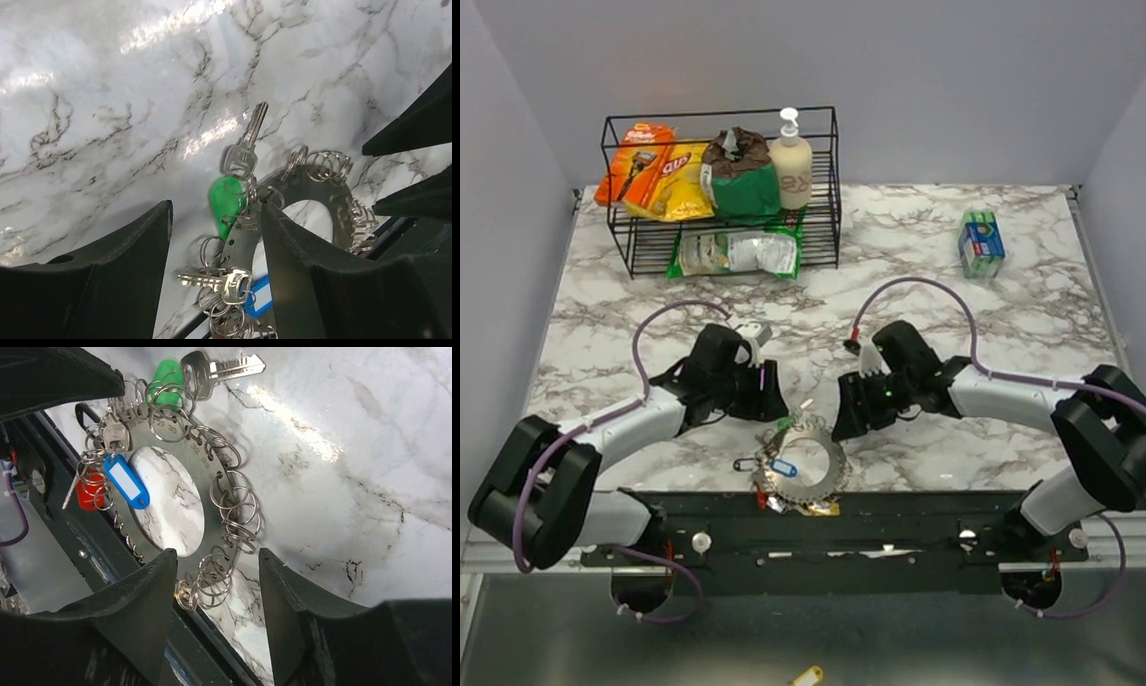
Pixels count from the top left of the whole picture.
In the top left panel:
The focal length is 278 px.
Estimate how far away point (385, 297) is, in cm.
3.9
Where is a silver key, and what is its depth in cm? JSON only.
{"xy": [243, 145], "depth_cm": 17.8}
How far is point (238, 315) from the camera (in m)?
0.199
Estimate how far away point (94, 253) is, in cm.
8.0
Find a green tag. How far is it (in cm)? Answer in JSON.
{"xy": [226, 198], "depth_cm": 17.9}
